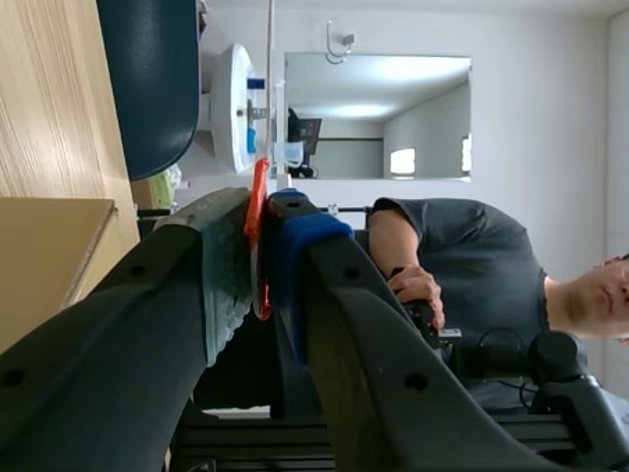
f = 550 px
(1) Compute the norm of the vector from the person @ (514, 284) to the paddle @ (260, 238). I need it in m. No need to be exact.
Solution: about 1.1 meters
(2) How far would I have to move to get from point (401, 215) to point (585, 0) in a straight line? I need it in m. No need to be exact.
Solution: about 2.1 meters
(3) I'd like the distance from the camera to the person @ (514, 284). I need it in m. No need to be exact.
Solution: about 1.1 meters
